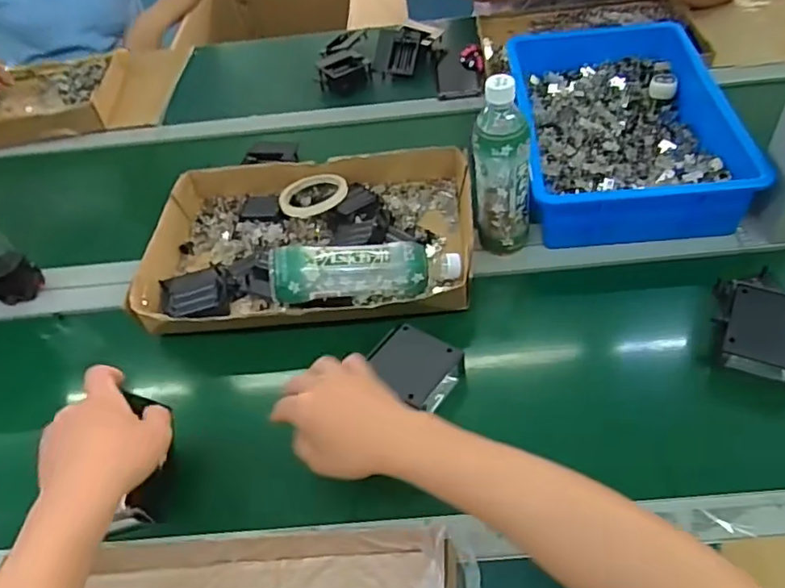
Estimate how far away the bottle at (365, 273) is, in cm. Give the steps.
Endpoints: (268, 276), (463, 265)
Real size ≈ 23.0 cm
Size in pixels = √((463 − 268)² + (276 − 265)²) = 195 px
Focal length ≈ 570 px
Distance from the camera = focal length × real size / size in pixels = 570 × 23.0 / 195 = 67.2 cm
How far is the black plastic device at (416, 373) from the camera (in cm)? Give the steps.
Endpoints: (385, 336), (452, 390)
Real size ≈ 9.3 cm
Size in pixels = √((452 − 385)² + (390 − 336)²) = 86 px
Distance from the camera = focal length × real size / size in pixels = 570 × 9.3 / 86 = 61.6 cm
